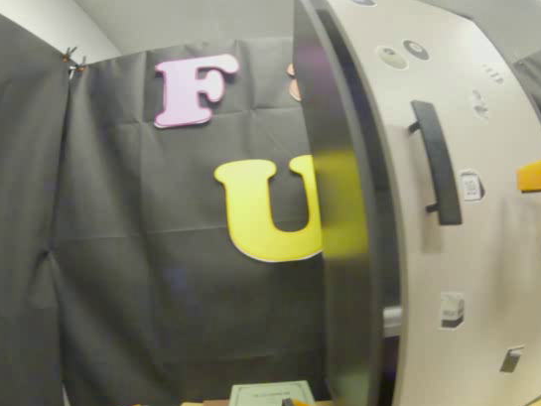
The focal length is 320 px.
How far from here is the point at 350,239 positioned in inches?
18.73

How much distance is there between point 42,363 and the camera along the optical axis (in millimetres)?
613

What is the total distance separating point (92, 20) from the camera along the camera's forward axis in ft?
6.297

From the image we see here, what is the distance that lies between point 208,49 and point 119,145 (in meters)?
0.583

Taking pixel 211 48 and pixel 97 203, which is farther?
pixel 211 48

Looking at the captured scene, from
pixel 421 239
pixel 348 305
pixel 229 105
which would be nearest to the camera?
pixel 421 239

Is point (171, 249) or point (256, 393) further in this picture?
point (171, 249)

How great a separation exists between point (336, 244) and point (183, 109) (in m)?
0.757

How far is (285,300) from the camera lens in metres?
0.848

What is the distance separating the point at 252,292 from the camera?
0.853m

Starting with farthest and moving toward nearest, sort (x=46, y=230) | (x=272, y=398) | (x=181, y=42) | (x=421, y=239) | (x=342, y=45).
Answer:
(x=181, y=42) → (x=46, y=230) → (x=272, y=398) → (x=342, y=45) → (x=421, y=239)

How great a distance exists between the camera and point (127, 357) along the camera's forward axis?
2.561 feet

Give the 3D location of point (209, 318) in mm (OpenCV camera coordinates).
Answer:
(-166, 370, 831)

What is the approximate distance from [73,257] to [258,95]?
2.827 ft

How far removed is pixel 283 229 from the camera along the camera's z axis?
904 millimetres

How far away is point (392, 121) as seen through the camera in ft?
1.269

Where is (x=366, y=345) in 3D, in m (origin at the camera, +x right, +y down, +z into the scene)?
(0.142, 0.215, 0.383)

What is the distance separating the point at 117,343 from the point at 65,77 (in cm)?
119.1

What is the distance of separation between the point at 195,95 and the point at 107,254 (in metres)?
0.678

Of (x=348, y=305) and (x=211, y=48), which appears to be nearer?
(x=348, y=305)

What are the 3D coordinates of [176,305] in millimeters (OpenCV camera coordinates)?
(-268, 332, 836)

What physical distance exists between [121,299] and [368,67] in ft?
2.955

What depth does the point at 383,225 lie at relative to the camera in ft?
1.243
